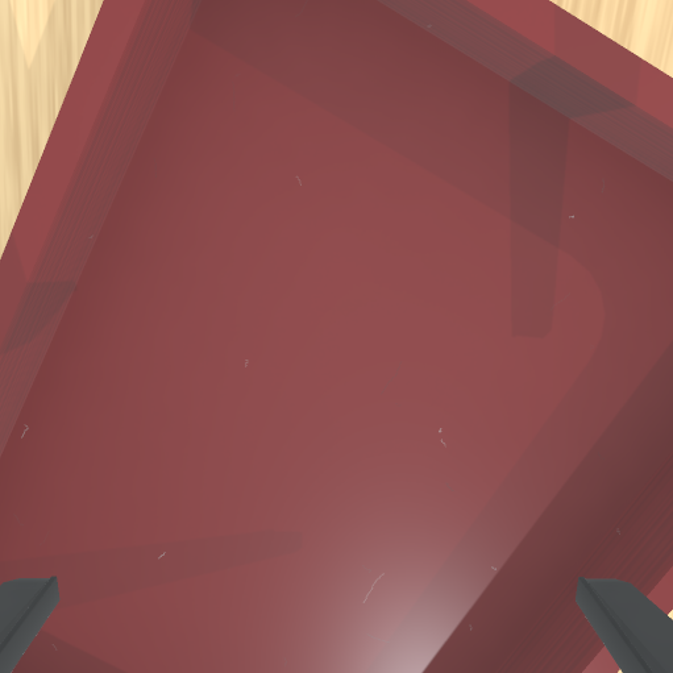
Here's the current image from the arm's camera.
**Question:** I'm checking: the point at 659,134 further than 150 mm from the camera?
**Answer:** no

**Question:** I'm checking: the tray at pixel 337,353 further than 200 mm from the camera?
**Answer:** no

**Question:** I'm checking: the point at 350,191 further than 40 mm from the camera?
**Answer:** yes

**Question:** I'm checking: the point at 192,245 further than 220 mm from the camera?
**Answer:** no

